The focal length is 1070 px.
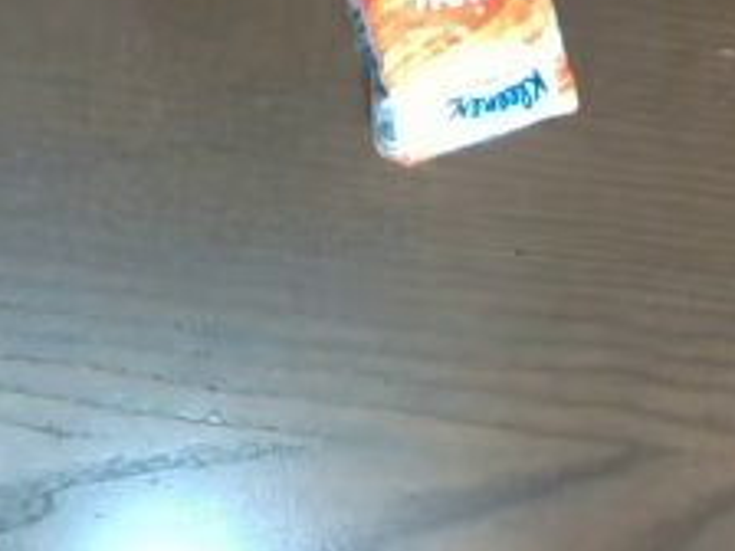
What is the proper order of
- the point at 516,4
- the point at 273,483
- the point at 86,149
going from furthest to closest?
1. the point at 273,483
2. the point at 86,149
3. the point at 516,4

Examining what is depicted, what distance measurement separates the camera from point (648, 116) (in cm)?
32.2

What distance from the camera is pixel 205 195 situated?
30.2cm

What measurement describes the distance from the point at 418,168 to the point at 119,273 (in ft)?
0.293

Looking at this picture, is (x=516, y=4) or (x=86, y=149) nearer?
(x=516, y=4)

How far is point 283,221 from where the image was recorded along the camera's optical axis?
0.307 meters

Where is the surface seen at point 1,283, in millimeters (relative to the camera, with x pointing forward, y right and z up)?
(296, -98, -2)

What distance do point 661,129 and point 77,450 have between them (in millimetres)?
196

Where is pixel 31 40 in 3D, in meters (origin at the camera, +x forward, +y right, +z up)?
(0.287, -0.089, 0.063)

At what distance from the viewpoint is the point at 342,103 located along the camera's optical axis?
305 millimetres

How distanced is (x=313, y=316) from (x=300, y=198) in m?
0.035

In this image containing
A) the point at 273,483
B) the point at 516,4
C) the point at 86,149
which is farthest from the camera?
the point at 273,483

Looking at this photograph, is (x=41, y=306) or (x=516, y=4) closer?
(x=516, y=4)

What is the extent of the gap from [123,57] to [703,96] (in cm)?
17.4

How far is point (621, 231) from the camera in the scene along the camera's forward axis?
0.326 metres

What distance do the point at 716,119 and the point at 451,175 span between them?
88 mm

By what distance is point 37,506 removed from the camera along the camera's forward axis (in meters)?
0.308

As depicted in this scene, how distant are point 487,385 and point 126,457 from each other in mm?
107

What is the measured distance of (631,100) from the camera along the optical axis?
32.0cm

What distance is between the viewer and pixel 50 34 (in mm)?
288

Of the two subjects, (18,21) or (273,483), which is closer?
(18,21)

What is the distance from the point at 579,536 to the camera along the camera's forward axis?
33.9 centimetres

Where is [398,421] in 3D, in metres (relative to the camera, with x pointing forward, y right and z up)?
(0.322, 0.010, -0.043)
